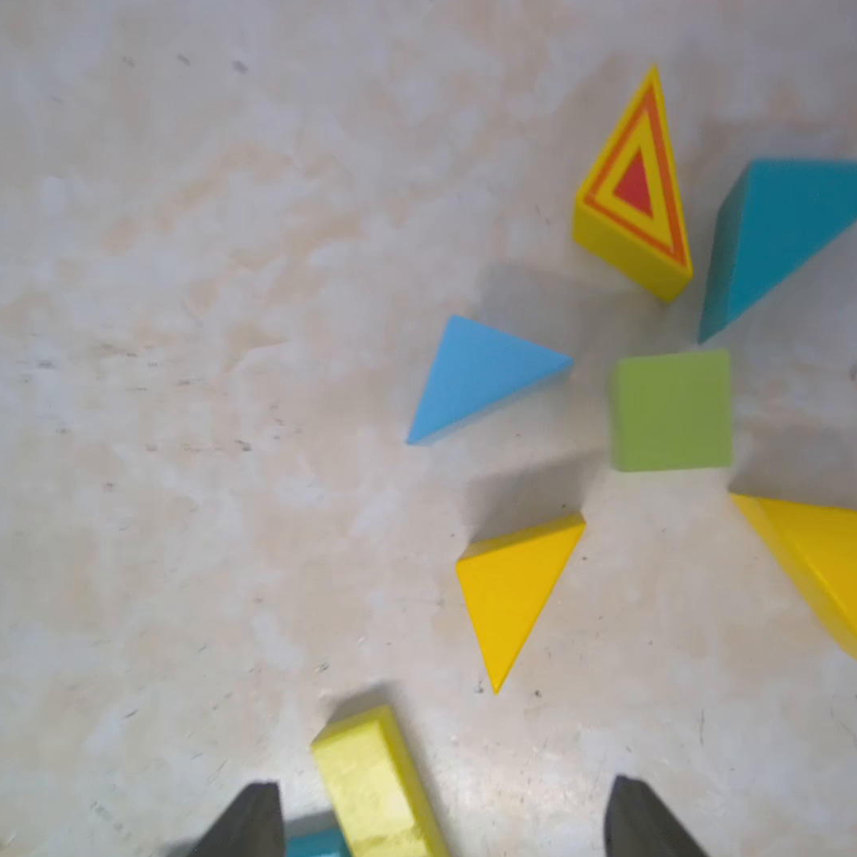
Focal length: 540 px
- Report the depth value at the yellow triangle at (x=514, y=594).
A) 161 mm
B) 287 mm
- A
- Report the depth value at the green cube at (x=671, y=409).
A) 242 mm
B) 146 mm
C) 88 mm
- B
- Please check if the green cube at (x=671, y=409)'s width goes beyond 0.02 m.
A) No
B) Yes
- B
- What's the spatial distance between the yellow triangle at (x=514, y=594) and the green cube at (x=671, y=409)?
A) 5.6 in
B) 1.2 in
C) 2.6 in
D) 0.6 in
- C
